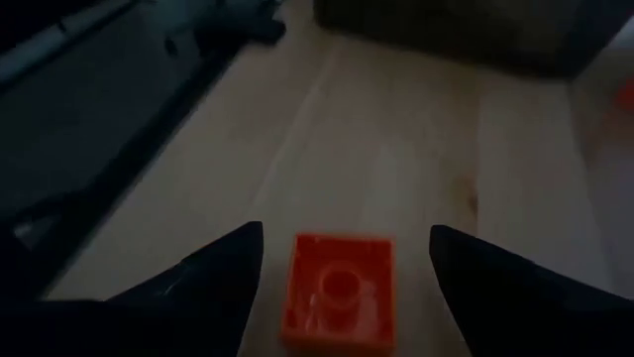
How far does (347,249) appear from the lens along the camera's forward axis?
0.100m

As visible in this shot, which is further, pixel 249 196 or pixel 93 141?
pixel 93 141

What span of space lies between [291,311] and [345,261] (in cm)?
2.2

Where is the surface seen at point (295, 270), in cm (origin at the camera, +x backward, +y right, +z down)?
(-9.6, -0.7, 2.7)

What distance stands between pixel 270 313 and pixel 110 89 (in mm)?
168

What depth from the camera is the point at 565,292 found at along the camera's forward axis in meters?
0.062

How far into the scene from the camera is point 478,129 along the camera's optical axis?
162 mm

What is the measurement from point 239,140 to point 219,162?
0.64 inches

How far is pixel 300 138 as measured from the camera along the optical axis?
16.3 centimetres

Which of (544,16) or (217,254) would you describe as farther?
(544,16)

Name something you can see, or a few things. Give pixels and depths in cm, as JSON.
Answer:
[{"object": "small red brick", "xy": [338, 291], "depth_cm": 9.5}]

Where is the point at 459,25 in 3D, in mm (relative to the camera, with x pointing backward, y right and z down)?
(-187, 82, -91)

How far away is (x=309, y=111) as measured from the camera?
0.175m

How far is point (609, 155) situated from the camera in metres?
0.149

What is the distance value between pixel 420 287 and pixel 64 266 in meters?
0.135

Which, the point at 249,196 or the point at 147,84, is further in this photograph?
the point at 147,84

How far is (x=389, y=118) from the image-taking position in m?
0.169

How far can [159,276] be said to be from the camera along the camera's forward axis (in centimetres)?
6.7
